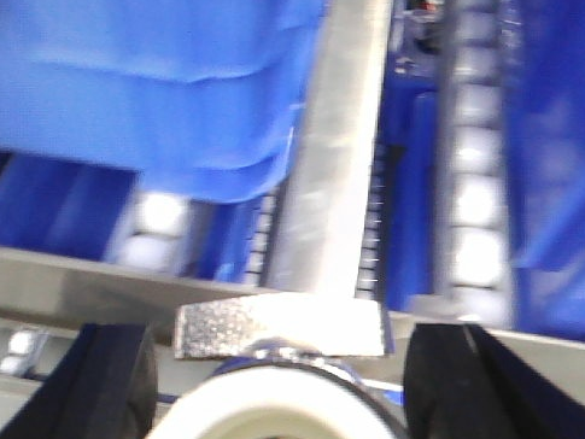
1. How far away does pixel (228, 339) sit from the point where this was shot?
roughly 15 cm
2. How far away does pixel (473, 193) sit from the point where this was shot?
roughly 36 cm
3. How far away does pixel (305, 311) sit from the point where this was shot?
roughly 15 cm
